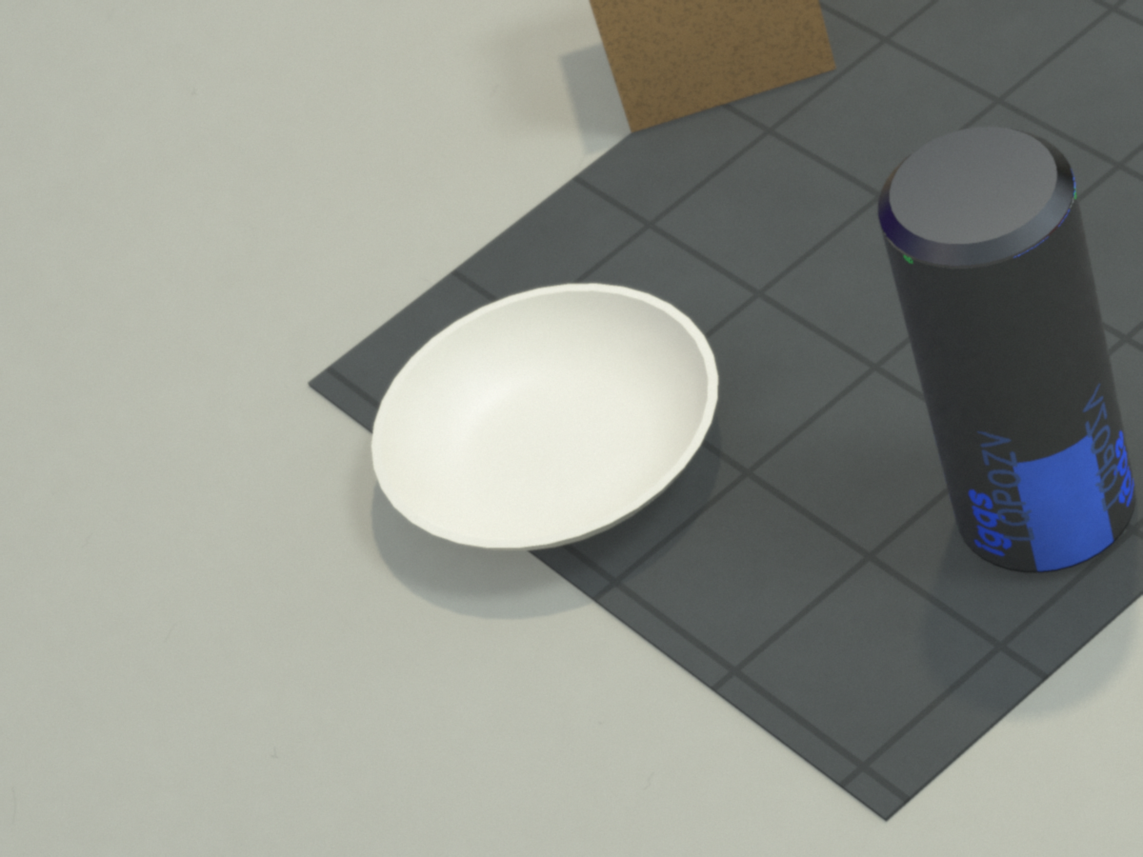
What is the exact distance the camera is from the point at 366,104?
1.213 metres

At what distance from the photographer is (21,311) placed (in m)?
1.183

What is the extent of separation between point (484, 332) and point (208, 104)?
201mm

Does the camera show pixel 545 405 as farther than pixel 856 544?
Yes

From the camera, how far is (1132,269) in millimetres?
1060

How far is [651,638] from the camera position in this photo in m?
1.006

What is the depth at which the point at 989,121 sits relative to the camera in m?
1.123

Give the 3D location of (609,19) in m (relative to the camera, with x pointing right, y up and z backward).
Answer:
(0.012, 0.136, -1.128)

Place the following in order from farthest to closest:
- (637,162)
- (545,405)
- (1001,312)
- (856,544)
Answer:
1. (637,162)
2. (545,405)
3. (856,544)
4. (1001,312)

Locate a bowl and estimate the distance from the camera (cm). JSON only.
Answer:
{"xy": [545, 417], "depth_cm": 107.4}

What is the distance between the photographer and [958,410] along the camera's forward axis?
0.939m

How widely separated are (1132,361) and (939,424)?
0.106 metres

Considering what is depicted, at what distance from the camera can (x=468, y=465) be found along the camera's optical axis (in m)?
1.068

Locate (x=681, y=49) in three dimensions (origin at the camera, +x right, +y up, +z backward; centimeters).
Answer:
(3.7, 12.7, -114.2)

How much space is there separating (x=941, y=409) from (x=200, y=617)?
0.255m

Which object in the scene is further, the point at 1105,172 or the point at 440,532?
the point at 1105,172

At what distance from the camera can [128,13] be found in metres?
1.286

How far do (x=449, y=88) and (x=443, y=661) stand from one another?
0.266 m
